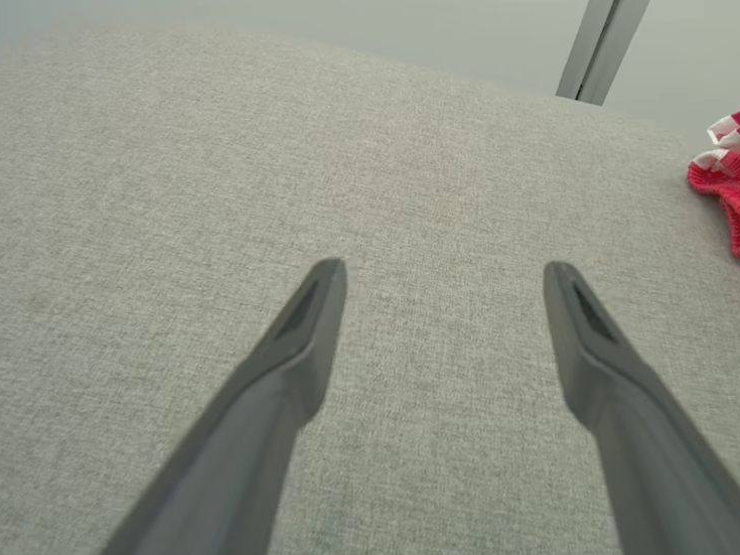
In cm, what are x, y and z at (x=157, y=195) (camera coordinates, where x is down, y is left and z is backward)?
(-4.1, 10.3, -25.1)

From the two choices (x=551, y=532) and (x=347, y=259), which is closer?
(x=551, y=532)

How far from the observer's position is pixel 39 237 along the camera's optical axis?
0.747 ft

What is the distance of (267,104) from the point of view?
1.063 ft

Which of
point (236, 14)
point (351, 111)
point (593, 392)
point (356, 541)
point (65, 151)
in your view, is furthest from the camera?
point (236, 14)

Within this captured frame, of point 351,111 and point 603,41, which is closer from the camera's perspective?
point 351,111

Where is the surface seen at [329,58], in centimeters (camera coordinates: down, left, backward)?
(-18.0, 3.3, -40.0)

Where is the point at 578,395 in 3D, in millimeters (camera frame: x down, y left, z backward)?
(20, -35, -81)

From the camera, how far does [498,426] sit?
184 millimetres

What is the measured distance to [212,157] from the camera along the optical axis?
0.903ft

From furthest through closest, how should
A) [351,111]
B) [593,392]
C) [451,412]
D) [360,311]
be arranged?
1. [351,111]
2. [360,311]
3. [451,412]
4. [593,392]

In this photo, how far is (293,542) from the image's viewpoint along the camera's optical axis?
158 mm

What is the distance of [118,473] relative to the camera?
167 millimetres

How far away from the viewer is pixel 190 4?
0.74m

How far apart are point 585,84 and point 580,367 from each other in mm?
742

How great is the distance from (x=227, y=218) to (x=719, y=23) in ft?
2.35

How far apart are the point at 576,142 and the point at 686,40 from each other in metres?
0.47

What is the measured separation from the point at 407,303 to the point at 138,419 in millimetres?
108

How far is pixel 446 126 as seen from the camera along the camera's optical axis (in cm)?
32.8

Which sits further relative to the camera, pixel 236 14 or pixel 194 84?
pixel 236 14

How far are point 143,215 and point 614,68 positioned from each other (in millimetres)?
685

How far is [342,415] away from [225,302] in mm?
69

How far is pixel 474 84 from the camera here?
402mm
